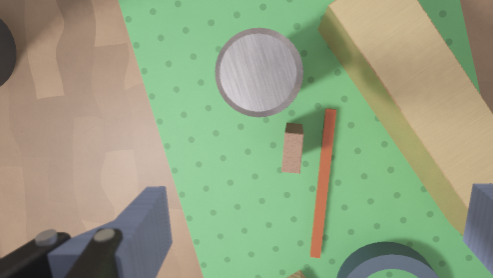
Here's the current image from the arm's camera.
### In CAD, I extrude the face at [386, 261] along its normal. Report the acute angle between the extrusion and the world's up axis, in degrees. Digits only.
0

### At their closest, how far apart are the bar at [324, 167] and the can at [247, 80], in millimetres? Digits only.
35

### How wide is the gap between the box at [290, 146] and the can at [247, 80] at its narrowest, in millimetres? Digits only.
23

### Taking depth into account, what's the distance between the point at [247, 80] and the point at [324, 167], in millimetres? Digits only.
164

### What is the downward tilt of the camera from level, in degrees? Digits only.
76

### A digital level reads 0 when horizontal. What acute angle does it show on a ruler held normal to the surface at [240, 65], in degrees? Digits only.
90

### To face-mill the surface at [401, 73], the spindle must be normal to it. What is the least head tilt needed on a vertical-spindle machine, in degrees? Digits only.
0

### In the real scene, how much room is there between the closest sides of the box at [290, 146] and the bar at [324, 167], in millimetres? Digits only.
21

